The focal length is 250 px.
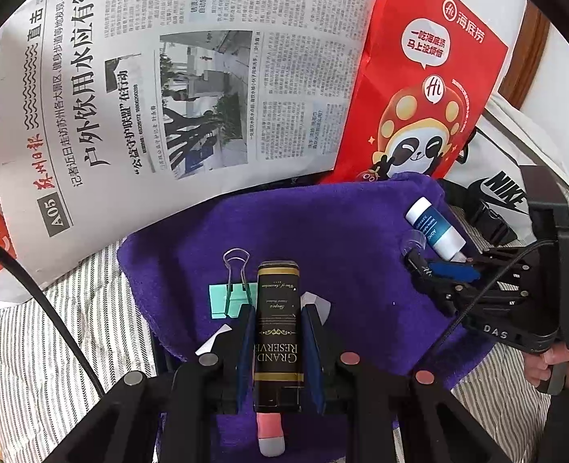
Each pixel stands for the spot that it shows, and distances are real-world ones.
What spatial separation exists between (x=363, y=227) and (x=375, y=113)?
119 mm

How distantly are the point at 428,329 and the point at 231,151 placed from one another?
0.763ft

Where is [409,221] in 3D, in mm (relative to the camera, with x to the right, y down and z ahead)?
(150, -13, 272)

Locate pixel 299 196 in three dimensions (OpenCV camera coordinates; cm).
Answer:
(1.4, -3.2, 22.7)

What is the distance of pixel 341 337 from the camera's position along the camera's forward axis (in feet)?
0.589

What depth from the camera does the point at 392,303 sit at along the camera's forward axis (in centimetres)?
20.5

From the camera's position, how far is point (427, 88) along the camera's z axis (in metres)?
0.197

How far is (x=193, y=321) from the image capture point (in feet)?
0.542

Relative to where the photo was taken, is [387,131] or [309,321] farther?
[387,131]

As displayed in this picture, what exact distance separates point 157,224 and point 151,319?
7.8 cm

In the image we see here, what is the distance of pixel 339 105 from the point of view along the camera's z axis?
193mm

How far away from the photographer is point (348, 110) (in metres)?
0.201

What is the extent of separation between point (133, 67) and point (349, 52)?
0.522 feet

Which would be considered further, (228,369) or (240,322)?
(240,322)

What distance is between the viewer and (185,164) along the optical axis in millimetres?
161

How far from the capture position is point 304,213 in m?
0.235

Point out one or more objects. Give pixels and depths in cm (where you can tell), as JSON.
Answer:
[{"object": "white plug", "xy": [318, 304]}, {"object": "newspaper", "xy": [185, 89], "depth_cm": 13.4}, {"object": "green binder clip", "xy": [233, 287], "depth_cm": 17.2}, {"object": "pink marker", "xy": [271, 429], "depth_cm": 11.8}, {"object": "white Nike bag", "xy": [500, 194]}, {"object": "purple towel", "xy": [354, 227], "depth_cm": 25.2}]

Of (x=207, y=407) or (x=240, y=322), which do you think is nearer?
(x=207, y=407)
